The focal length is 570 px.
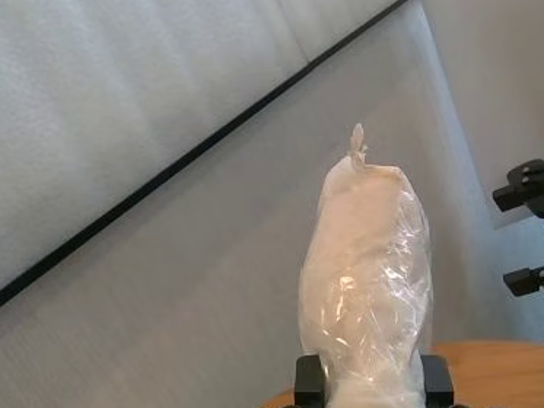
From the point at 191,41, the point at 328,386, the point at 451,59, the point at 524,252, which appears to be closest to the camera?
the point at 328,386

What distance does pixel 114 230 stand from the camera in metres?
0.603

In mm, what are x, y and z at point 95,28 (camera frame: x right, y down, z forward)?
(-176, -178, 602)

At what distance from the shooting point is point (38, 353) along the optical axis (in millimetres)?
535

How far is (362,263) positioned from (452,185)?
3.469ft

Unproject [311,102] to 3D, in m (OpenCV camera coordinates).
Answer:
(0.061, -0.152, 0.861)

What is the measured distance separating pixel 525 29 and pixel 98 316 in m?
0.936

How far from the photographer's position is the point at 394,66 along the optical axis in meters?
1.057

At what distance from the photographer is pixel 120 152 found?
23.81 inches

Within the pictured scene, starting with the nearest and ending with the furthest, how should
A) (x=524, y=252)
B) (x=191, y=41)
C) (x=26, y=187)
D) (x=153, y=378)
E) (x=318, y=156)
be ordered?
(x=26, y=187)
(x=153, y=378)
(x=191, y=41)
(x=318, y=156)
(x=524, y=252)

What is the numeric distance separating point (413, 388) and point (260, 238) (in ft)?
1.977

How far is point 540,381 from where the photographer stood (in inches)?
17.13

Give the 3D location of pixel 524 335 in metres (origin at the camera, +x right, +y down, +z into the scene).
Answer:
(0.620, 0.325, 1.340)

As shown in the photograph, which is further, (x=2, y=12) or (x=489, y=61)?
(x=489, y=61)

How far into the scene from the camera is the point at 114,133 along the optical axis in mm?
602

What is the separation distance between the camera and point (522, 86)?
111.4 centimetres

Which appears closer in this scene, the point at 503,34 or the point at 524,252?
the point at 503,34

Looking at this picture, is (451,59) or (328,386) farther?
(451,59)

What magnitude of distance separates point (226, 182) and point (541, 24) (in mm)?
728

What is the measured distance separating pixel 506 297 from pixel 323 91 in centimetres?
74.3

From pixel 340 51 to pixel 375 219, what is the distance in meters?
0.789

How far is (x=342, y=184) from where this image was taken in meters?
0.202

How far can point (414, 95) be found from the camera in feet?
3.615
